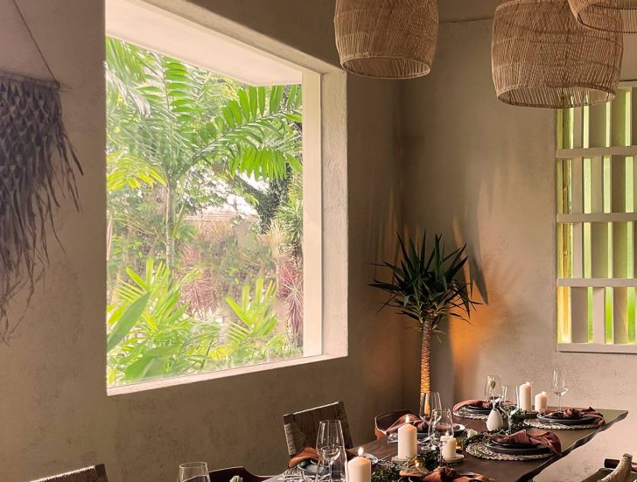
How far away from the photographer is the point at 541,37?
11.2 feet

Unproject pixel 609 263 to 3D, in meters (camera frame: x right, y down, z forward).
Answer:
(2.03, 0.16, 6.21)

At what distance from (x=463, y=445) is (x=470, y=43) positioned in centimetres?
385

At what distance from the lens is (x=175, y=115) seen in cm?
771

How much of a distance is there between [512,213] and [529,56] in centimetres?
314

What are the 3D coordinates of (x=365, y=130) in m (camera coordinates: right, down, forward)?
(0.33, -0.77, 6.29)

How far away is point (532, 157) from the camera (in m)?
6.40

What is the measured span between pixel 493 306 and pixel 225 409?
256 cm

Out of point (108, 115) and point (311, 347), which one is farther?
point (108, 115)

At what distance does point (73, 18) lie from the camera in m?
3.78

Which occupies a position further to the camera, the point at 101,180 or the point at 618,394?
the point at 618,394

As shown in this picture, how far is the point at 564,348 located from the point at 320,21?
9.19 feet

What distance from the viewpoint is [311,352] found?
19.9 ft

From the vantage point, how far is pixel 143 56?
736 cm

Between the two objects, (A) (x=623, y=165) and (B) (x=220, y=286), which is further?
(B) (x=220, y=286)

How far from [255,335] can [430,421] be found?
4829mm

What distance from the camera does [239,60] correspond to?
6.20m

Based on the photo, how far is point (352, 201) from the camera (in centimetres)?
609

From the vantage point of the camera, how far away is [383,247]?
6.55 m

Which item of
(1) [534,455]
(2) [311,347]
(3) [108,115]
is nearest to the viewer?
(1) [534,455]

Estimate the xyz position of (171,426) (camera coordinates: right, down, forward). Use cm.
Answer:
(-70, 88, 426)

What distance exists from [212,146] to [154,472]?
4.21 meters

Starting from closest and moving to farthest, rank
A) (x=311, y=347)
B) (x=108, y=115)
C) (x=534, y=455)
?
(x=534, y=455) < (x=311, y=347) < (x=108, y=115)
